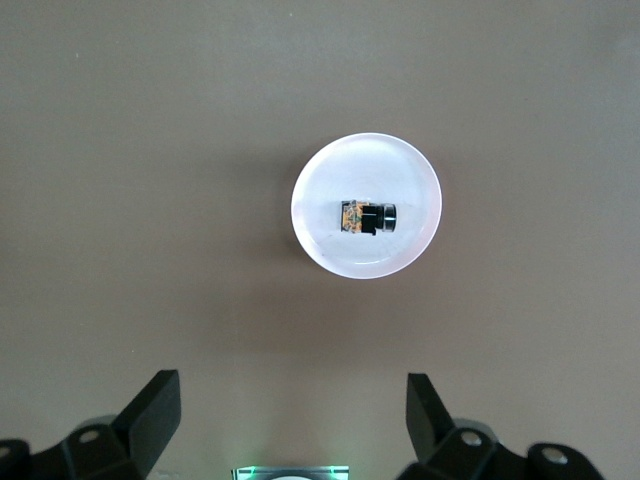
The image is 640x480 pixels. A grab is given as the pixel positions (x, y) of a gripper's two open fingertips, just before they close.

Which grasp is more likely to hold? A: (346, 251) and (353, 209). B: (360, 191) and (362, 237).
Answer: B

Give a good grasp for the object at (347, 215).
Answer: [[364, 237], [369, 193]]

